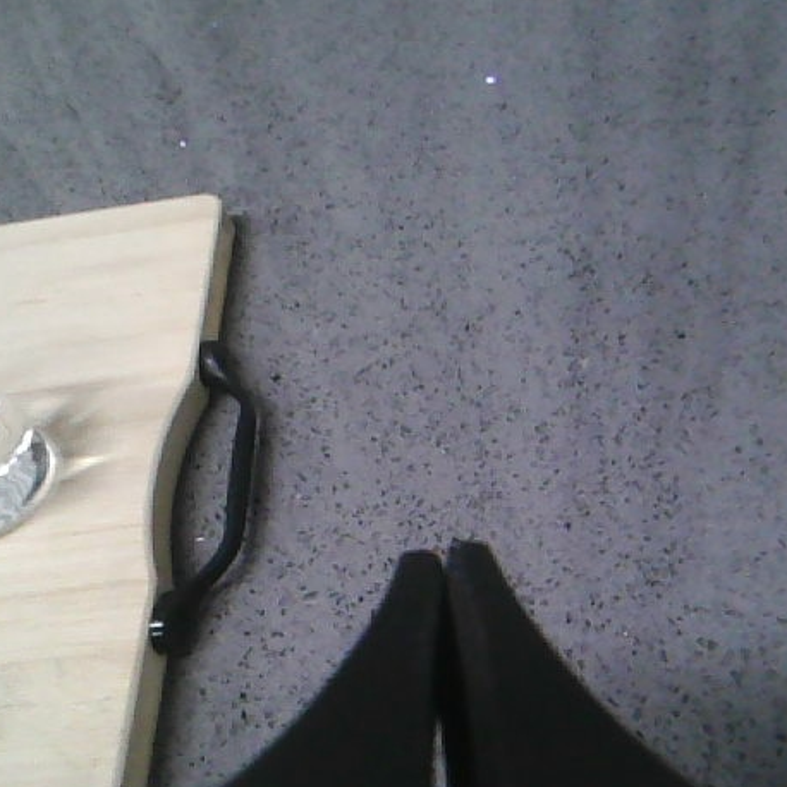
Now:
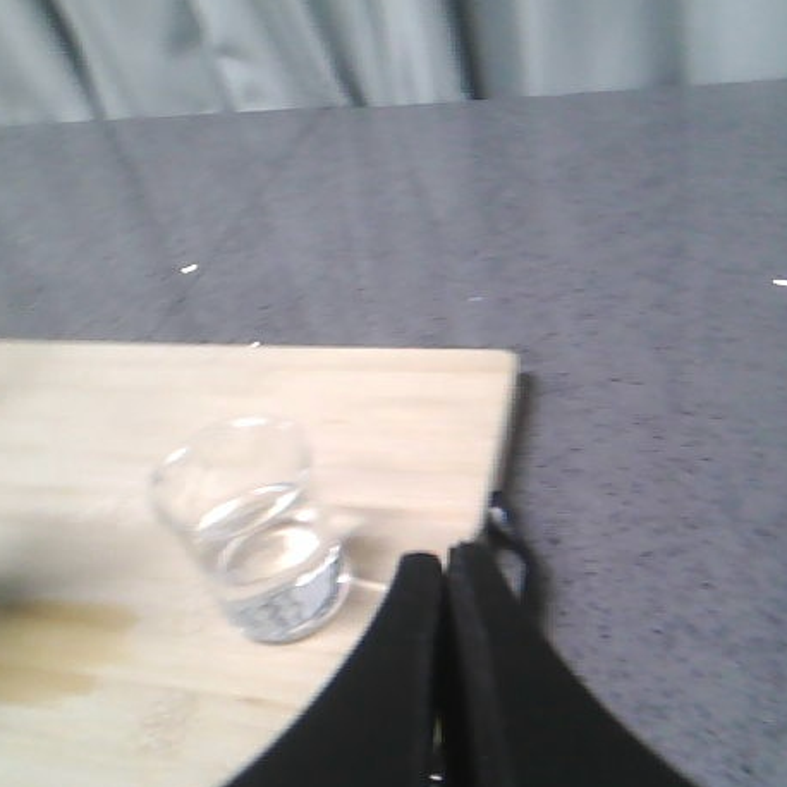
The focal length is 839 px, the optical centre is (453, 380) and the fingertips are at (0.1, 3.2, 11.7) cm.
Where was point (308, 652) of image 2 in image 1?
[19, 541]
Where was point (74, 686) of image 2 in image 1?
out of view
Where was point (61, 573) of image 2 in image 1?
out of view
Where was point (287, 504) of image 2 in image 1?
out of view
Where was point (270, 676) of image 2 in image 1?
out of view
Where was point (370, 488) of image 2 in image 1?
[71, 364]
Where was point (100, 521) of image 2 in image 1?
out of view
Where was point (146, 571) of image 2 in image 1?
out of view
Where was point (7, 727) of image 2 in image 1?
out of view
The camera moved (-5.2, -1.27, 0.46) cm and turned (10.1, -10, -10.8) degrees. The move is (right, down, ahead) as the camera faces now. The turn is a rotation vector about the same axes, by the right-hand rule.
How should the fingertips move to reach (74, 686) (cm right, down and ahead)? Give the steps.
Same point in image 1: out of view, so can't triangulate
Estimated depth ~ 27.1 cm
Right of the camera ~ -12.1 cm
Down from the camera ~ 9.8 cm
From the fingertips = (right, down, depth) - fingertips = (-12.1, 9.8, 27.1) - (0.1, 3.2, 11.7) = (-12.2, 6.6, 15.4) cm
If I closed now, would that point be between the fingertips? no
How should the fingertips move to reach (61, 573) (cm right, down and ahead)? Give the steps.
Same point in image 1: out of view, so can't triangulate
Estimated depth ~ 30.9 cm
Right of the camera ~ -14.3 cm
Down from the camera ~ 7.0 cm
From the fingertips = (right, down, depth) - fingertips = (-14.3, 7.0, 30.9) - (0.1, 3.2, 11.7) = (-14.4, 3.8, 19.2) cm
If I closed now, would that point be between the fingertips? no
